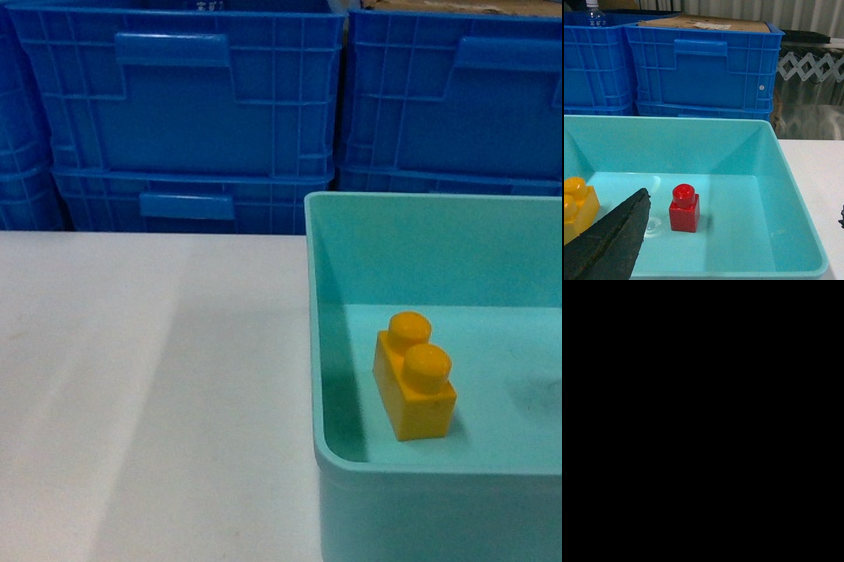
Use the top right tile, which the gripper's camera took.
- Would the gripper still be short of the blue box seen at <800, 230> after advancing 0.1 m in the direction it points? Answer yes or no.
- no
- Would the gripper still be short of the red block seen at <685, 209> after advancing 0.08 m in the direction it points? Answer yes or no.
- yes
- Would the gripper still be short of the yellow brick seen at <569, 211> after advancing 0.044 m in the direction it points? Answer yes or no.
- yes
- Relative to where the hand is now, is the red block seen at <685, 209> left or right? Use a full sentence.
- In this image, the red block seen at <685, 209> sits on the gripper's left.
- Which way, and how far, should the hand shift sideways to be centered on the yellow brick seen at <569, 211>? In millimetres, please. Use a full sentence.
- I need to move sideways to line up with the yellow brick seen at <569, 211>, and the move is 175 mm left.
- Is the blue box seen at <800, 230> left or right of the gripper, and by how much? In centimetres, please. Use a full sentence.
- The arm's lateral step to align the jaws with the blue box seen at <800, 230> is 5.2 cm right.
